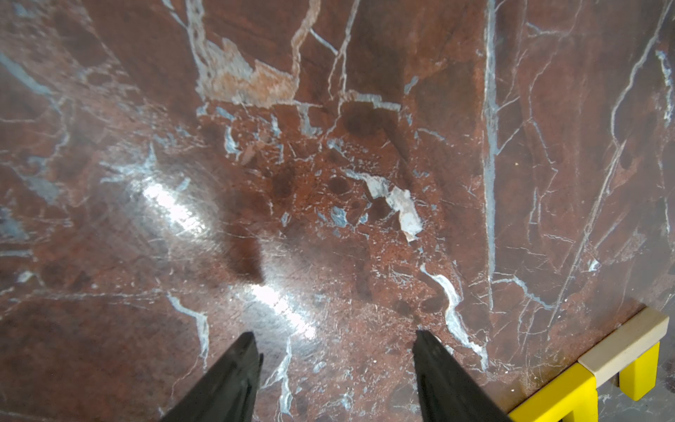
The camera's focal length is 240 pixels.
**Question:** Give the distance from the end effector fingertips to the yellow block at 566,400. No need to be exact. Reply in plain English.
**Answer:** Straight-line range from the fingertips to the yellow block at 566,400: 0.27 m.

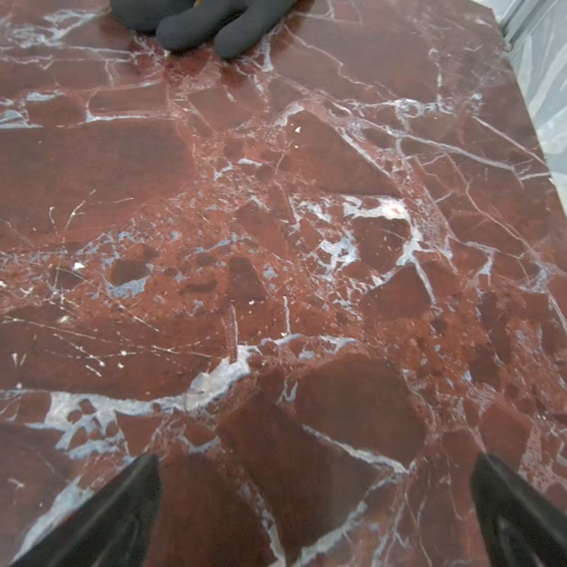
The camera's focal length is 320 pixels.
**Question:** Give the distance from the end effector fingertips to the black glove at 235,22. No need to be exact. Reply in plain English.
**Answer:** Straight-line range from the fingertips to the black glove at 235,22: 0.27 m.

